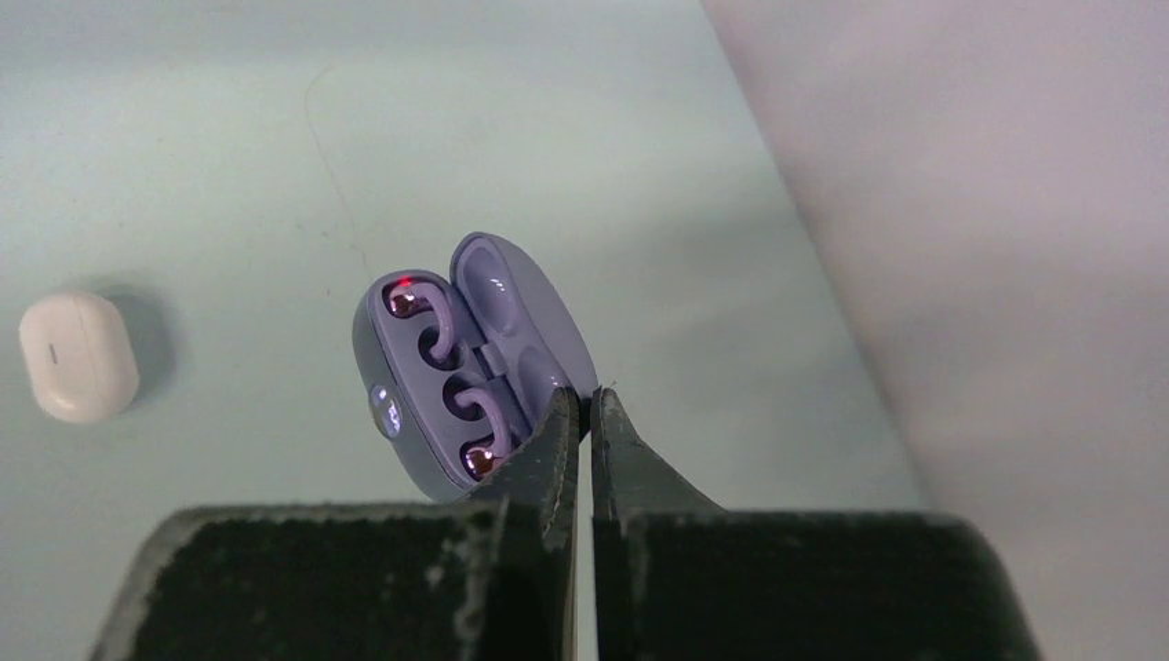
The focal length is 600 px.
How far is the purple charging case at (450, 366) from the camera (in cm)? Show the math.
Physical size ~ 5.6 cm
Edge pixels: (374, 418), (557, 295)
Size in pixels = sqrt((557 - 374)**2 + (418 - 295)**2) = 220 px
Depth = focal length * physical size / size in pixels = 600 * 5.6 / 220 = 15.3 cm
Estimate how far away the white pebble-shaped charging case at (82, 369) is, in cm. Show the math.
Physical size ~ 6.6 cm
Edge pixels: (62, 292), (96, 422)
Size in pixels = sqrt((96 - 62)**2 + (422 - 292)**2) = 134 px
Depth = focal length * physical size / size in pixels = 600 * 6.6 / 134 = 29.6 cm
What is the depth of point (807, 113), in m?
0.533
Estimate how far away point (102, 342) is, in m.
0.288
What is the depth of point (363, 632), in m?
0.030
